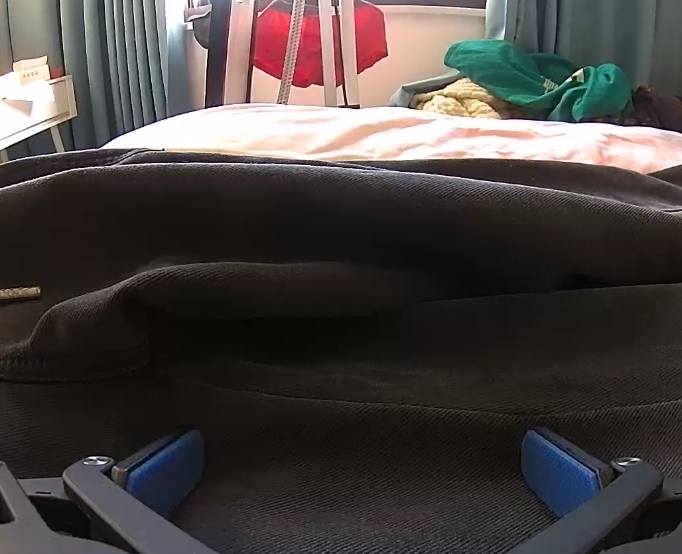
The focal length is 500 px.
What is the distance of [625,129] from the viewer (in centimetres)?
59.0

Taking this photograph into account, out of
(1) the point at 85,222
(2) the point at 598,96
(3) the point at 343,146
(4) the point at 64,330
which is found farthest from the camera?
(2) the point at 598,96

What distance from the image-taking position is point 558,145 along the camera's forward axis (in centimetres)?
52.6

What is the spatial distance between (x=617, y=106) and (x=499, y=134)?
3.036ft

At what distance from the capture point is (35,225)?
0.205 metres

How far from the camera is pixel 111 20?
149.3cm

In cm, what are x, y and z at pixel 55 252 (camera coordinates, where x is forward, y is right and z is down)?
(20.7, -13.5, -1.4)

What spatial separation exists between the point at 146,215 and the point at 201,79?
66.84 inches

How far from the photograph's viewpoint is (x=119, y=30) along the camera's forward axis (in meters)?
1.506

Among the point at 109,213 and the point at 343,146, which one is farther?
the point at 343,146

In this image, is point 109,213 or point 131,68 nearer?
point 109,213

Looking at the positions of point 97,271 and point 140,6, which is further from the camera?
point 140,6

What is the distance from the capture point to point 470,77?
1423mm

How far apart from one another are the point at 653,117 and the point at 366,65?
0.849 m

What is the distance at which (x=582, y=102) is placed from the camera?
1.209 m

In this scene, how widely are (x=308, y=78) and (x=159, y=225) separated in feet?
3.825

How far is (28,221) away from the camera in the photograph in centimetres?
20.5

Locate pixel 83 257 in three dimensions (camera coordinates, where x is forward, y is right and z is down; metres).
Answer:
(0.209, -0.120, -0.011)

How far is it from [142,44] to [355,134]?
4.622ft

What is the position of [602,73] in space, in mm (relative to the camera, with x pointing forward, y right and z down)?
(1206, 746, -608)

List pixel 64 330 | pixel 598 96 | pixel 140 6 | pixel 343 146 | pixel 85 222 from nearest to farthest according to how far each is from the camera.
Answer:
pixel 64 330
pixel 85 222
pixel 343 146
pixel 598 96
pixel 140 6

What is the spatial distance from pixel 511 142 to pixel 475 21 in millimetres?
1336

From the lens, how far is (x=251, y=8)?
1.123 m
